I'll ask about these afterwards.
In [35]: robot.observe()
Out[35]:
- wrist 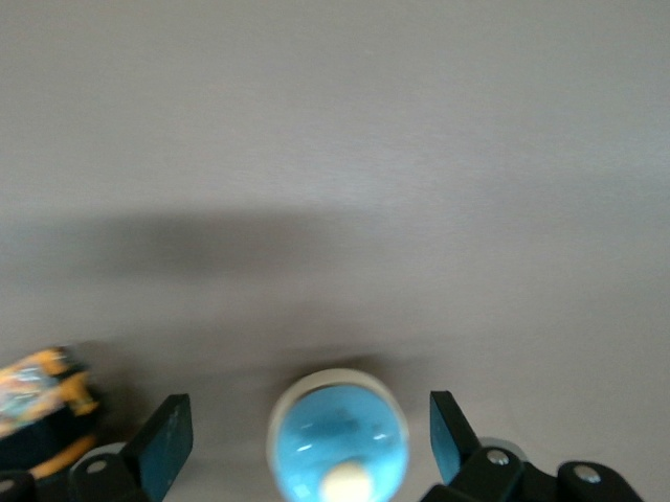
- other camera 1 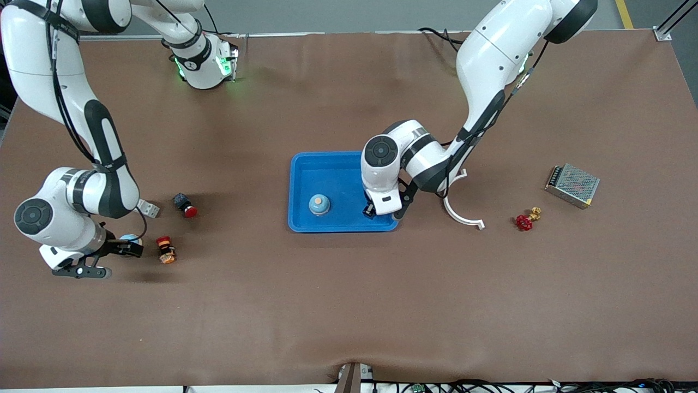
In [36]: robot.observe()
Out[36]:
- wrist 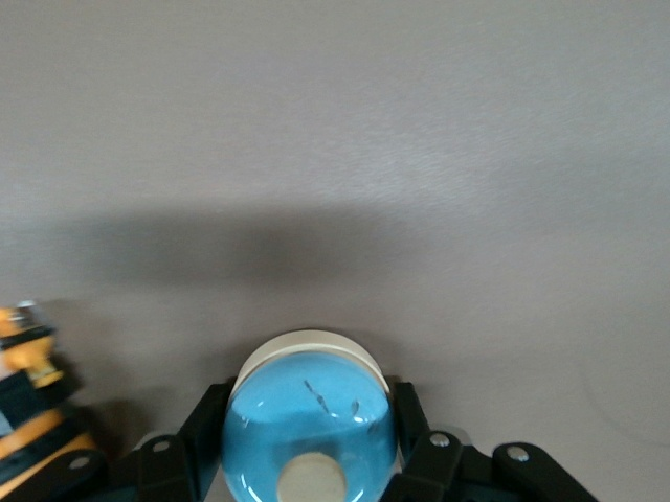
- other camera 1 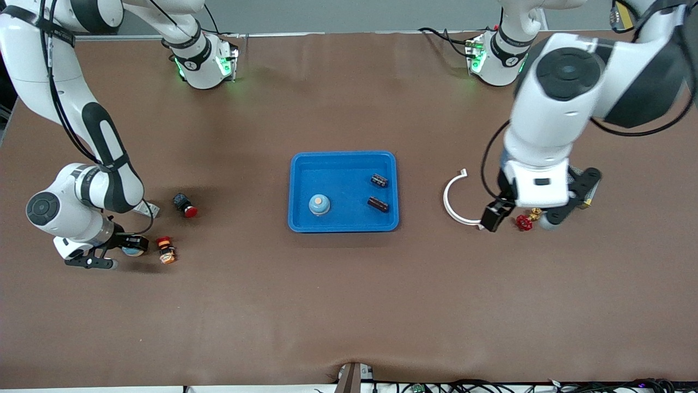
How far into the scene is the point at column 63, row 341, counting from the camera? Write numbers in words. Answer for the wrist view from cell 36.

one hundred fifty-one millimetres

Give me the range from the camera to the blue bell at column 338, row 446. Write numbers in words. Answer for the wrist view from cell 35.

one hundred sixty-two millimetres

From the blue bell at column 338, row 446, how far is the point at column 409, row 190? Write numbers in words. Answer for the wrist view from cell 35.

one hundred fifteen millimetres

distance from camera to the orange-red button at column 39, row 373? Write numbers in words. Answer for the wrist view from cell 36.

one hundred thirty-eight millimetres

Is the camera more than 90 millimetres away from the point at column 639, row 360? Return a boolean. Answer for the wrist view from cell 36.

true

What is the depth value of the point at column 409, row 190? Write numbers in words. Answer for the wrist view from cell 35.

one hundred ninety millimetres

